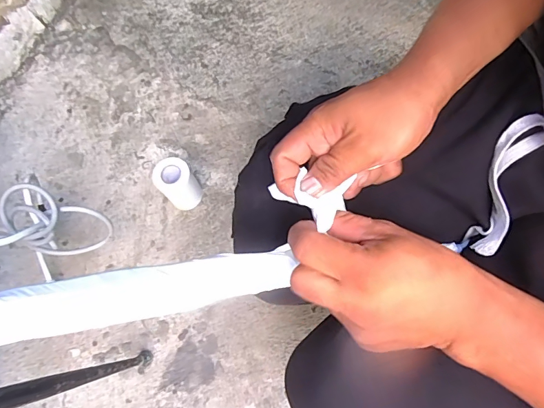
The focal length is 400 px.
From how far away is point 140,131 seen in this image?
812 millimetres

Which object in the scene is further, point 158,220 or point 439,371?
point 158,220

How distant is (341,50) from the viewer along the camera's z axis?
0.93 metres

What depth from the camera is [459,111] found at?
37.3cm

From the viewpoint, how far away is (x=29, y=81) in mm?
858

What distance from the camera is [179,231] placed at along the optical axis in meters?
0.74

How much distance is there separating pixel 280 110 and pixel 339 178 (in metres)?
0.53

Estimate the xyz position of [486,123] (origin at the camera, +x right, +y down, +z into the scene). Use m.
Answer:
(0.192, -0.073, 0.358)

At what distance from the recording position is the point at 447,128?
37.2cm

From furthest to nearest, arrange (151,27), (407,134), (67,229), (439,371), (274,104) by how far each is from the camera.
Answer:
(151,27) > (274,104) > (67,229) > (439,371) > (407,134)

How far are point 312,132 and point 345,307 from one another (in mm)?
134

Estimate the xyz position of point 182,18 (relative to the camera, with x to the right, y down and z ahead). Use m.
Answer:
(-0.211, -0.439, 0.953)

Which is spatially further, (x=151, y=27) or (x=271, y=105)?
(x=151, y=27)

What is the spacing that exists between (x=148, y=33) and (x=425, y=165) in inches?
30.29

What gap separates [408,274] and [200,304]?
0.495 feet

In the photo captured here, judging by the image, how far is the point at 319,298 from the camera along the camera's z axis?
0.910 feet

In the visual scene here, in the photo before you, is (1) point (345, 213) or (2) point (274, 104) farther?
(2) point (274, 104)

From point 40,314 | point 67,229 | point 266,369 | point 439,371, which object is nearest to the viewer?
point 40,314

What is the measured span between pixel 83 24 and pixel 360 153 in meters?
0.87

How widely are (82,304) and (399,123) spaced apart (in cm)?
25.3

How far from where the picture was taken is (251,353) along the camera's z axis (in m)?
0.67

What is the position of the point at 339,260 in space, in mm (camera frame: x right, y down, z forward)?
(44, 37, 259)

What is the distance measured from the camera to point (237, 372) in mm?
660
